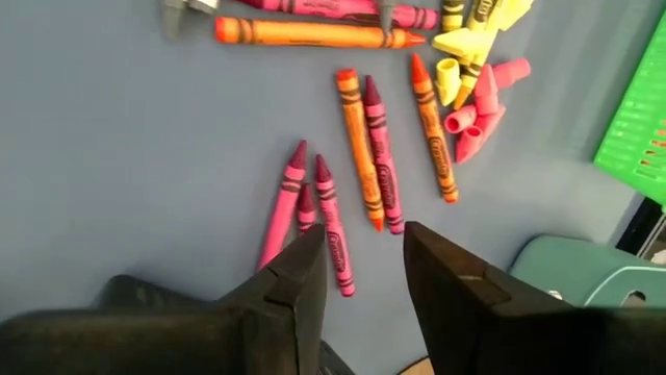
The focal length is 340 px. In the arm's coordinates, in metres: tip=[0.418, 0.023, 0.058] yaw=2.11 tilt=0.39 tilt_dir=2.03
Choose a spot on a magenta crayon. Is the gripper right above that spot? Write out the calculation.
Magenta crayon: at (325, 183)
Where the gripper would land: (305, 181)
Gap right in the image: about 0.010 m
Gap up in the image: about -0.001 m
Image right, in the arm's axes = (cos(yaw), sin(yaw)) = (cos(2.11), sin(2.11)) = (-0.513, 0.858)
Image up, in the arm's axes = (-sin(yaw), cos(yaw)) = (-0.858, -0.513)
Move = gap right * image right + gap up * image up = 0.010 * (-0.513, 0.858) + (-0.001) * (-0.858, -0.513) = (-0.004, 0.009) m
Target = tip + move = (0.418, 0.023) + (-0.004, 0.009) = (0.414, 0.032) m
Length of the move = sqrt((-0.004)^2 + 0.009^2) = 0.010 m
Lined up (within 0.02 m)? 0.010 < 0.02, so yes
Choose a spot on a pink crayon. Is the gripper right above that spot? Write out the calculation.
Pink crayon: at (376, 110)
Where the gripper would land: (305, 181)
Gap right in the image: about 0.035 m
Gap up in the image: about 0.031 m
Image right, in the arm's axes = (cos(yaw), sin(yaw)) = (cos(2.11), sin(2.11)) = (-0.513, 0.858)
Image up, in the arm's axes = (-sin(yaw), cos(yaw)) = (-0.858, -0.513)
Move = gap right * image right + gap up * image up = 0.035 * (-0.513, 0.858) + 0.031 * (-0.858, -0.513) = (-0.045, 0.014) m
Target = tip + move = (0.418, 0.023) + (-0.045, 0.014) = (0.373, 0.037) m
Length of the move = sqrt((-0.045)^2 + 0.014^2) = 0.047 m
Lined up (within 0.02 m)? 0.047 >= 0.02, so no
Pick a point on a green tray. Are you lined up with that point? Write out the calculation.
Green tray: at (630, 156)
Where the gripper would land: (305, 181)
Gap right in the image: about 0.237 m
Gap up in the image: about -0.013 m, after correcting for the viewing angle (in raw pixels, the point is above the landing spot)
Image right, in the arm's axes = (cos(yaw), sin(yaw)) = (cos(2.11), sin(2.11)) = (-0.513, 0.858)
Image up, in the arm's axes = (-sin(yaw), cos(yaw)) = (-0.858, -0.513)
Move = gap right * image right + gap up * image up = 0.237 * (-0.513, 0.858) + (-0.013) * (-0.858, -0.513) = (-0.110, 0.210) m
Target = tip + move = (0.418, 0.023) + (-0.110, 0.210) = (0.308, 0.233) m
Length of the move = sqrt((-0.110)^2 + 0.210^2) = 0.237 m
Lined up (within 0.02 m)? 0.237 >= 0.02, so no
